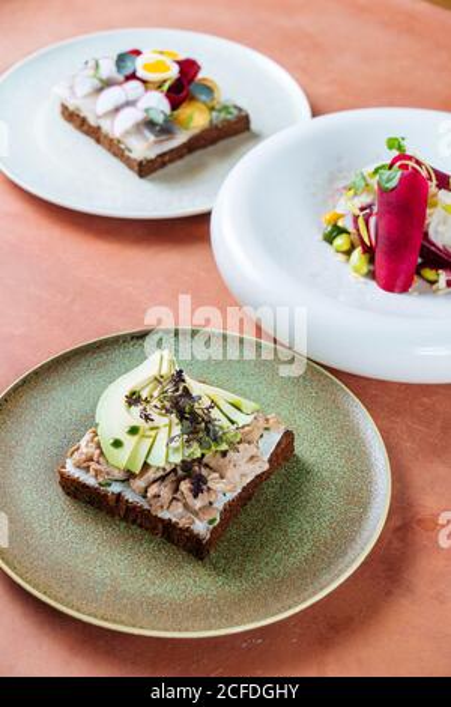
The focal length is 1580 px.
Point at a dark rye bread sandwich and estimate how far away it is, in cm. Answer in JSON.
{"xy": [173, 453], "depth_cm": 91.8}
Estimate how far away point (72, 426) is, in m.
0.985
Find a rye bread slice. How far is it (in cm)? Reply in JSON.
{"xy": [170, 527], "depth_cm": 91.0}
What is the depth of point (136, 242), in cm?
119.1
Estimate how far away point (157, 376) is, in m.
0.962
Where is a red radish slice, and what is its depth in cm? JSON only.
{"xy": [400, 230], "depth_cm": 107.4}
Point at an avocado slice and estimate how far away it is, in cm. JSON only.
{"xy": [122, 414], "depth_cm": 93.7}
